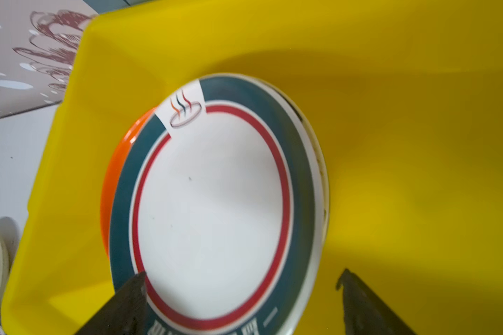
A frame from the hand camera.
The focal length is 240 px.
> What left-right shift would put the TCP in line with the orange plate at (112,177) (inches)? No need to be exact.
Just about 5 in to the left.
> What left-right shift would put the TCP in line with the yellow bin at (420,125) (inches)? No need to be exact.
Just about 5 in to the right.
> After a 5 in push forward along its pointing axis, is the end effector still shy of the yellow bin at (420,125)?
no
> How far vertically does the yellow bin at (420,125) sit from the gripper's forward line, in the gripper's own frame (inches)? No need to be exact.
The yellow bin at (420,125) is 1 in up.
> Estimate the distance from the fingertips to the ringed plate at (215,206). Answer in inches. No need to be exact.
Something like 3 in.
